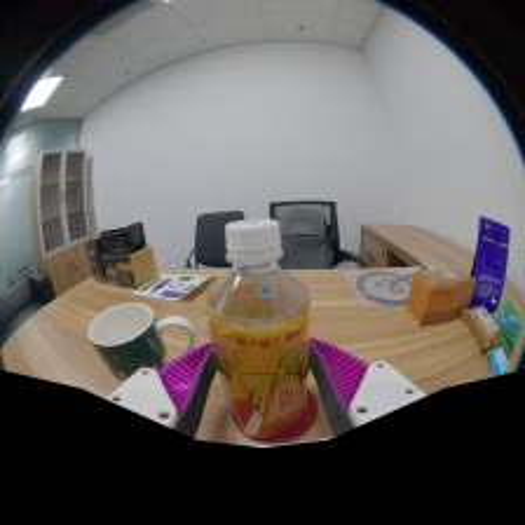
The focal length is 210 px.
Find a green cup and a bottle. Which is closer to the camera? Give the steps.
Green cup: pixel (132, 329), depth ≈ 21.1 cm
Bottle: pixel (258, 312), depth ≈ 9.7 cm
Depths: 9.7 < 21.1
Answer: bottle
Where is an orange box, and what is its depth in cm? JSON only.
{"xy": [427, 303], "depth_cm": 24.4}
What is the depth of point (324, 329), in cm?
30.4
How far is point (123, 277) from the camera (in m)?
0.461
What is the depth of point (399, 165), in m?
1.267
